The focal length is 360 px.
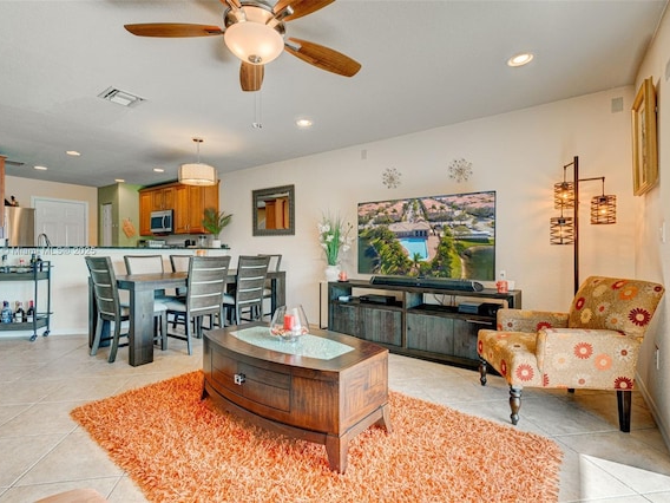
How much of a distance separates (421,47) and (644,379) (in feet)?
9.11

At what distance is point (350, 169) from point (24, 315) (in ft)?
14.2

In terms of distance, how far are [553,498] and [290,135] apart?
3.81m

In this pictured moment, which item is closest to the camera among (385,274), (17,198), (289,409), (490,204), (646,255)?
(289,409)

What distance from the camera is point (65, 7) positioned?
6.20 ft

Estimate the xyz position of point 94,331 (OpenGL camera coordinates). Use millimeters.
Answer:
(-2520, -834, -3670)

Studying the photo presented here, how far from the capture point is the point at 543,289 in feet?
11.2

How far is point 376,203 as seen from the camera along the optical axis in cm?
425

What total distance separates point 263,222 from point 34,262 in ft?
9.58

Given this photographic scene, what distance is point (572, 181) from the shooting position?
3.27m

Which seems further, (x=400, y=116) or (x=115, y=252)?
(x=115, y=252)

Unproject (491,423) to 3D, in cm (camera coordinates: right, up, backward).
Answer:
(94, -103, -220)

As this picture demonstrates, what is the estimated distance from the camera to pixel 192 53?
238 centimetres

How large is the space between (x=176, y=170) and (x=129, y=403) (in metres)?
4.41

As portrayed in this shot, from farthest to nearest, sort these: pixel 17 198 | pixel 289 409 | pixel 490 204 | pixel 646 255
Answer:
pixel 17 198 → pixel 490 204 → pixel 646 255 → pixel 289 409

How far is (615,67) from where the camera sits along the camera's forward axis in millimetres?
2726

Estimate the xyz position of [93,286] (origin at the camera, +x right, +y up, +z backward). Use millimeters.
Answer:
(-2470, -355, -3578)

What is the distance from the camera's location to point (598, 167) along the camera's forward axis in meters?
3.17

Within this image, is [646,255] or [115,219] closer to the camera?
[646,255]

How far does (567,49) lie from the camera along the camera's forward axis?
246cm

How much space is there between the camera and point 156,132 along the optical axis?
3958 mm

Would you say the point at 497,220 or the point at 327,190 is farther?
the point at 327,190

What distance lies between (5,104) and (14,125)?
673mm
